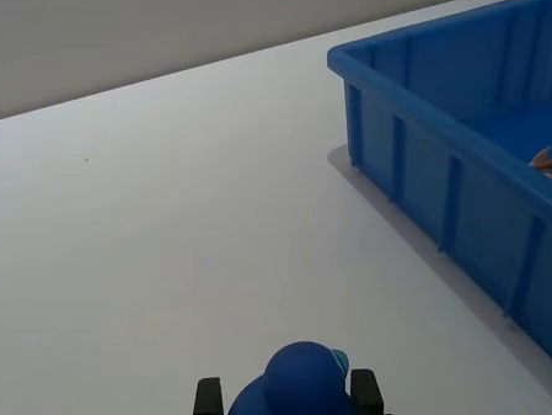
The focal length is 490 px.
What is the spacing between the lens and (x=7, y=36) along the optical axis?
1.345 feet

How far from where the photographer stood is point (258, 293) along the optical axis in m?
0.229

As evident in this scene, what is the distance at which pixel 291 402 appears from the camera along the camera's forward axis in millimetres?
147

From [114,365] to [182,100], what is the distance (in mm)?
262

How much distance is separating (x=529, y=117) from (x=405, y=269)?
0.532 ft

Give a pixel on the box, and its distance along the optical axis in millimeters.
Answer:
[443, 35], 288 millimeters

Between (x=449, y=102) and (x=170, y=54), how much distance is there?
0.277 meters

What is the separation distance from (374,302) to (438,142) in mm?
75

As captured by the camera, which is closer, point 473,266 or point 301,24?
point 473,266

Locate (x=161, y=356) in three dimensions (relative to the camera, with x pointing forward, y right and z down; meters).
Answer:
(0.200, -0.048, 0.063)

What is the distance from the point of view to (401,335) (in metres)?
0.204

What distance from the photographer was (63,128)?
0.382 meters

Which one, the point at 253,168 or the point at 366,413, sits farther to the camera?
the point at 253,168

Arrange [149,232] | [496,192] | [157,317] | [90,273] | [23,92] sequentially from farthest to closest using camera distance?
[23,92] → [149,232] → [90,273] → [157,317] → [496,192]

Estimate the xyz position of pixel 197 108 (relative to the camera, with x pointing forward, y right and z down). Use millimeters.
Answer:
(392, -64, -79)

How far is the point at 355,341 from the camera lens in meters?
0.203

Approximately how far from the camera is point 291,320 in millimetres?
215

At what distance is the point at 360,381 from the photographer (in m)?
0.164
